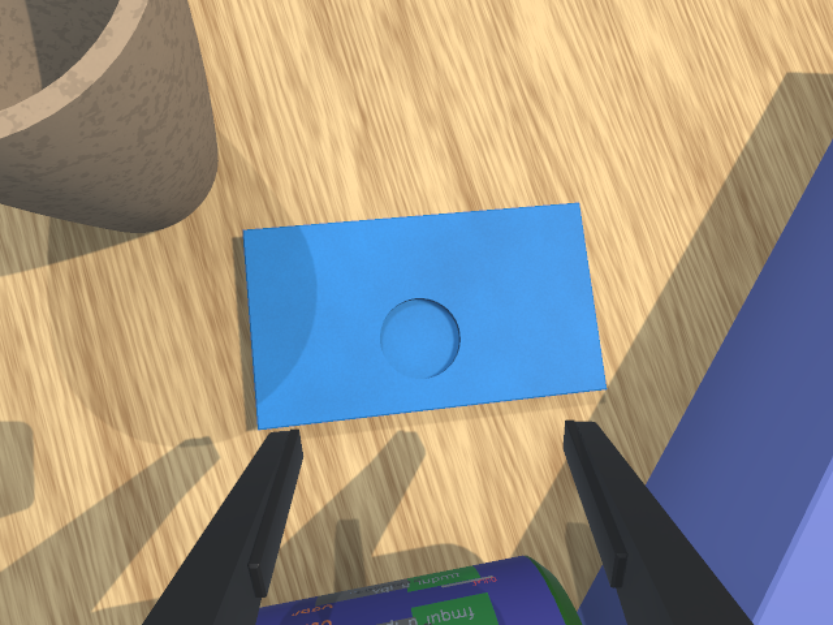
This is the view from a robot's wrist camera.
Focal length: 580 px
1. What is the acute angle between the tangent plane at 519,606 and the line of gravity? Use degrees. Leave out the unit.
26
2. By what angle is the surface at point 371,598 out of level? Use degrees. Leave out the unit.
86
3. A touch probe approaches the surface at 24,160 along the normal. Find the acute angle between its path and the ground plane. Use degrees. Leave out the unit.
3
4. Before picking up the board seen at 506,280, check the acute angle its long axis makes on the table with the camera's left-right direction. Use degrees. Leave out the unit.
6
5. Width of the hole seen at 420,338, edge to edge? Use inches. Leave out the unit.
1.0
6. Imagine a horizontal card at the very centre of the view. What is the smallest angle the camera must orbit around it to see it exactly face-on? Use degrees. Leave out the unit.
9
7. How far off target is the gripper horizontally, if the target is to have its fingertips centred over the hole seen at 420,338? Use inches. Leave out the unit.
1.1
